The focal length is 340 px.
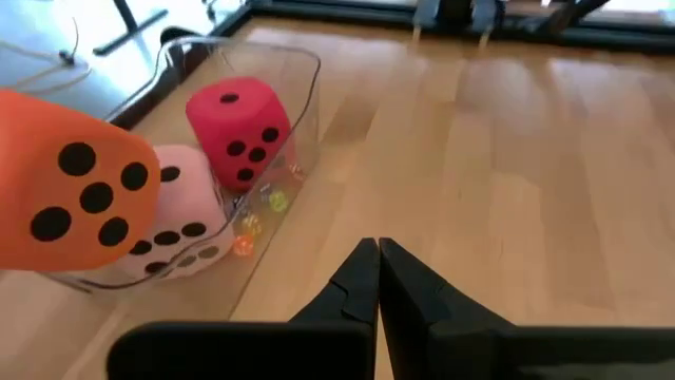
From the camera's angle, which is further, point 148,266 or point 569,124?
point 569,124

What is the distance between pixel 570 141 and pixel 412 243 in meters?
0.254

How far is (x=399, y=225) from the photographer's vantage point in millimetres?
342

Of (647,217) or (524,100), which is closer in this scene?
(647,217)

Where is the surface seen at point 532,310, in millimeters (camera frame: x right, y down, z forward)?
(159, 97, 280)

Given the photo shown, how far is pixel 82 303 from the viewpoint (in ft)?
0.965

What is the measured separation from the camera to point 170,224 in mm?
243

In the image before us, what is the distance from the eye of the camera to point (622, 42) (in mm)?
534

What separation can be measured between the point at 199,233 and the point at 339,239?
5.05 inches

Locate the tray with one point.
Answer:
[307, 63]

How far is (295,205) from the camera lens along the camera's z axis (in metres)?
0.362

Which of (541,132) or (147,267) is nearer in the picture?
(147,267)

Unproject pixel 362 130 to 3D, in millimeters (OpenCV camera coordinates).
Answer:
(28, -81, 439)

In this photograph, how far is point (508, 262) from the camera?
0.311 meters

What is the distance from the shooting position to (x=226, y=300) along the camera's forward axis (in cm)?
29.3

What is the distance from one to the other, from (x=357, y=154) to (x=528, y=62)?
346 mm

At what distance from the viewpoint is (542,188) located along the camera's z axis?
367 mm

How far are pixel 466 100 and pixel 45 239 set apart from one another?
0.470 metres
